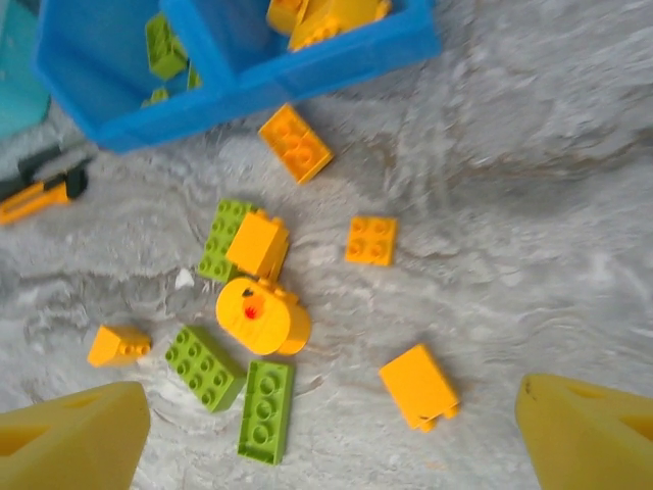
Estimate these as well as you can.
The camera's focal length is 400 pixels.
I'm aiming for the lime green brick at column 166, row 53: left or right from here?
Left
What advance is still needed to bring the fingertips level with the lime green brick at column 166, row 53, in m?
0.355 metres
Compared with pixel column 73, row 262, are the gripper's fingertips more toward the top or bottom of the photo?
Bottom
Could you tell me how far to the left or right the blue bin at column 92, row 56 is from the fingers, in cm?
Left by 21.2 centimetres
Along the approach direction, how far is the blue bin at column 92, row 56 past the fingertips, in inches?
12.8 inches
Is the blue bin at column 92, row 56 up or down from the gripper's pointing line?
Up
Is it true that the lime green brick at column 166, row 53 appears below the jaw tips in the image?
No
